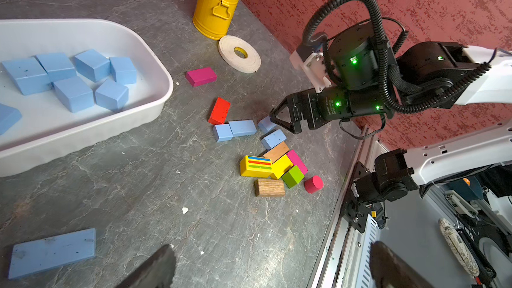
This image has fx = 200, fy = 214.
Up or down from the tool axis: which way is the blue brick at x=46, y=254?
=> down
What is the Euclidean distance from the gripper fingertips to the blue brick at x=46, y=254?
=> approx. 26 cm
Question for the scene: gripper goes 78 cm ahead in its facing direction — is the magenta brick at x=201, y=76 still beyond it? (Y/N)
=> N
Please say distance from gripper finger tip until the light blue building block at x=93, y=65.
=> approx. 38 cm
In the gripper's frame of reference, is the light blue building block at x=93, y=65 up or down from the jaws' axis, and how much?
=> up 5 cm
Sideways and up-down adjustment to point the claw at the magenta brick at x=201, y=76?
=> left 15 cm / up 1 cm
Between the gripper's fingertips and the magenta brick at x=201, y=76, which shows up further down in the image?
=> the gripper's fingertips
